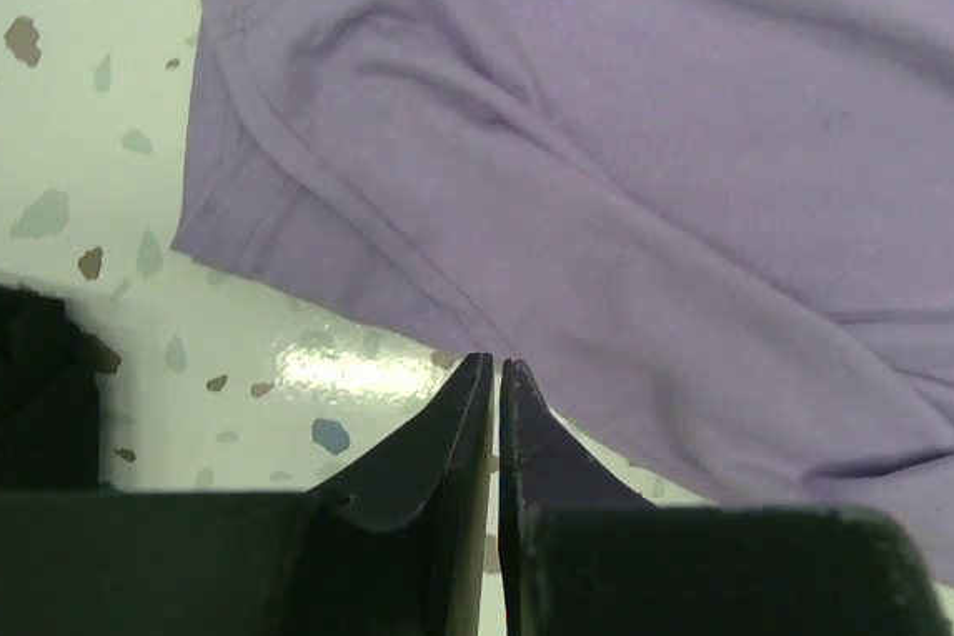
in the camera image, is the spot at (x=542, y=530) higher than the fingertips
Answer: No.
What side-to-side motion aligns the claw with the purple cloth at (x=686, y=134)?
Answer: 0.064 m right.
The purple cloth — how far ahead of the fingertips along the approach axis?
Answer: About 0.110 m, forward only.
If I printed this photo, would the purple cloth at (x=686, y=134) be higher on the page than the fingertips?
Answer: Yes.
